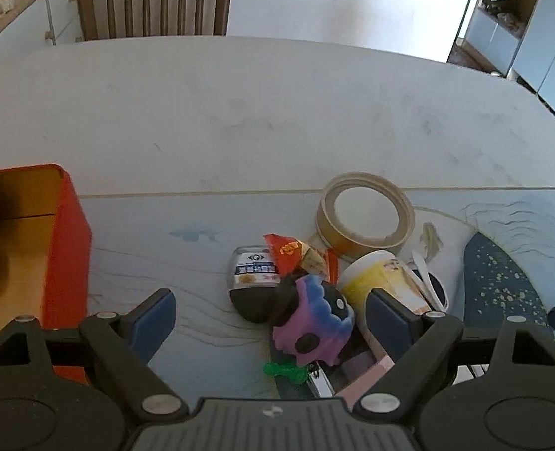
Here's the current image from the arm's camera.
**is the tape roll at (365, 216) nearer to camera compared to the purple toy at (313, 324)
(yes/no)**
no

**is the red wrapper at (293, 252) nearer to camera compared to the red box at (68, 252)
(yes/no)**
no

**is the dark bottle at (253, 281) nearer to camera compared to the spot at pixel (511, 121)
(yes/no)**
yes

**is the spot at pixel (487, 281) nearer to camera compared to the spot at pixel (286, 16)
(yes/no)**
yes

